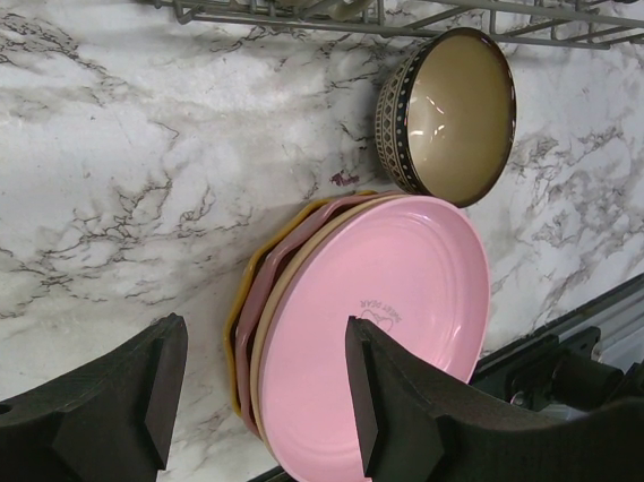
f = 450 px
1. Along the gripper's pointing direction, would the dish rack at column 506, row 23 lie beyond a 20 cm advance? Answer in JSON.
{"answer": true}
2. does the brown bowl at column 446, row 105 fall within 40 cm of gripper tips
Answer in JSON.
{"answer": true}
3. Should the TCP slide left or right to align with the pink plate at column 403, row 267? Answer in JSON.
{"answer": "right"}
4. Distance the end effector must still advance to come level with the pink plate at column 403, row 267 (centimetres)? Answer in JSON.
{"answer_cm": 11.3}
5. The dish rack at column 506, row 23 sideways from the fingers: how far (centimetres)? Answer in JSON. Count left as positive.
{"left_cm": -19.8}
